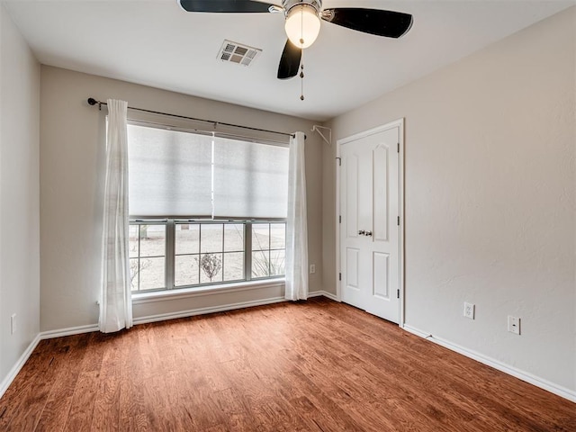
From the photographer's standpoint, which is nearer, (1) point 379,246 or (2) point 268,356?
(2) point 268,356

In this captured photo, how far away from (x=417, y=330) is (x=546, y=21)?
262 centimetres

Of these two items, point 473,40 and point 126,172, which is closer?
point 473,40

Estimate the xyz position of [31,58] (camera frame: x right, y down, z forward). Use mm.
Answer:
(-2099, -1290, 2441)

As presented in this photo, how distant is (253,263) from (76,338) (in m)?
1.90

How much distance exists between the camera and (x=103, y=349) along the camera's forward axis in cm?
251

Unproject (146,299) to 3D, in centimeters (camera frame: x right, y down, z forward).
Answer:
(-147, 86, 310)

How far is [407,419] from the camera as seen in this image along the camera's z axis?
1694mm

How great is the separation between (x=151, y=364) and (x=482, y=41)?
3.55 meters

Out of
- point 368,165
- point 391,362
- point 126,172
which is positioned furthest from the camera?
point 368,165

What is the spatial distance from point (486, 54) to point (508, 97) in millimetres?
420

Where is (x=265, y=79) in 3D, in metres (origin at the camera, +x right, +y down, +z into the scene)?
(-0.22, -1.34, 2.93)

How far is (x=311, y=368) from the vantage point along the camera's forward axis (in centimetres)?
224

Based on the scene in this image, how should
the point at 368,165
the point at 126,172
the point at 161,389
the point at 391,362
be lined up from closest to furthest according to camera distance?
the point at 161,389, the point at 391,362, the point at 126,172, the point at 368,165

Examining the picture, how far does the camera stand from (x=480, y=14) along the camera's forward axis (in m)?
1.99

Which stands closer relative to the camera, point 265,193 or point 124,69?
point 124,69

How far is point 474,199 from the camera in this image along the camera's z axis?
7.97 ft

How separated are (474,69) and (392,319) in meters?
2.43

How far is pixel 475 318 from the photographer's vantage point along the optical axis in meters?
2.41

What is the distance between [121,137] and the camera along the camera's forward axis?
2.83 metres

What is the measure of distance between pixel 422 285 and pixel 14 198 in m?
3.39

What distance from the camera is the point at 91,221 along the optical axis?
2.83 metres

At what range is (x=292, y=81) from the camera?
2965mm
